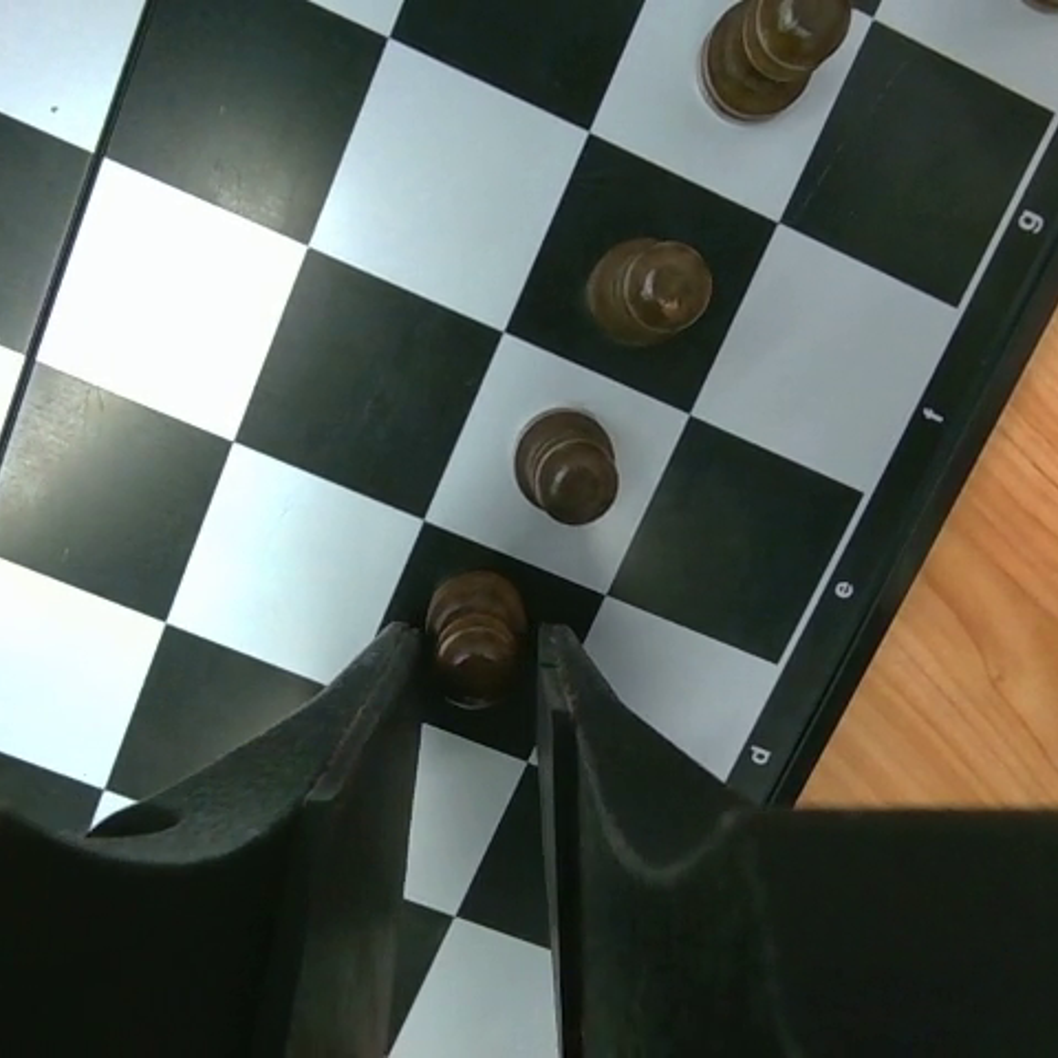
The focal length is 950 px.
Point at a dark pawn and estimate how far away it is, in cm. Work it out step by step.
Position in the image: (474, 607)
Edges: (468, 574), (491, 702)
Apparent span = √((491 - 468)² + (702 - 574)²) = 130 px
Physical span ≈ 2.0 cm
Distance from the camera = focal length × physical span / apparent span = 950 × 2.0 / 130 = 14.6 cm
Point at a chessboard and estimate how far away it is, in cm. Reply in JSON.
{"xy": [93, 329], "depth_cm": 14.1}
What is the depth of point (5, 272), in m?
0.139
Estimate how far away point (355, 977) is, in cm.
9.5
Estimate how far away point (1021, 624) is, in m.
0.175
